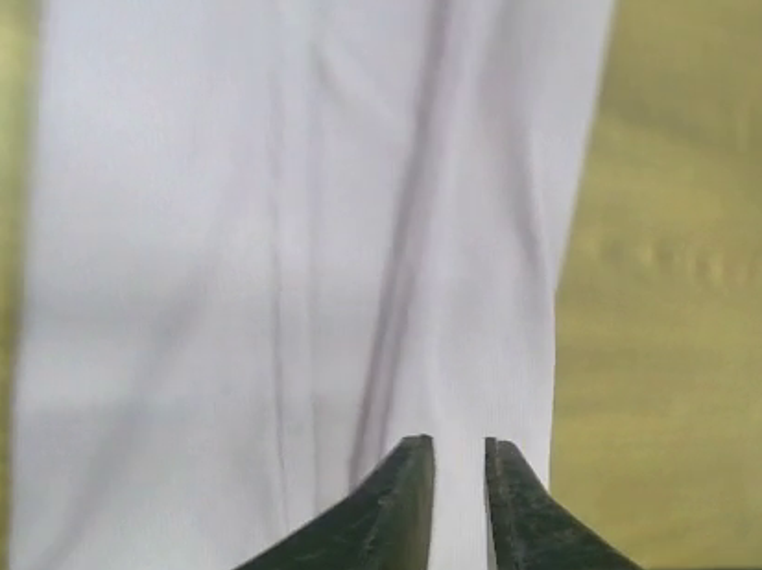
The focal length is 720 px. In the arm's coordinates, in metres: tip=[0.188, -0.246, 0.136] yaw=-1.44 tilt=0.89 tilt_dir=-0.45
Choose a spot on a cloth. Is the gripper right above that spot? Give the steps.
Cloth: at (310, 130)
Where the gripper would land: (266, 368)
Gap right in the picture ~ 0.020 m
Gap up in the picture ~ 0.081 m
Picture right, in the arm's axes = (cos(yaw), sin(yaw)) = (cos(-1.44), sin(-1.44)) = (0.130, -0.991)
Picture up, in the arm's axes = (-sin(yaw), cos(yaw)) = (0.991, 0.130)
Move = gap right * picture right + gap up * picture up = 0.020 * (0.130, -0.991) + 0.081 * (0.991, 0.130) = (0.083, -0.009) m
Target = tip + move = (0.188, -0.246) + (0.083, -0.009) = (0.271, -0.255) m
Length of the move = sqrt(0.083**2 + (-0.009)**2) = 0.083 m
Lined up (within 0.02 m)? 0.083 >= 0.02, so no
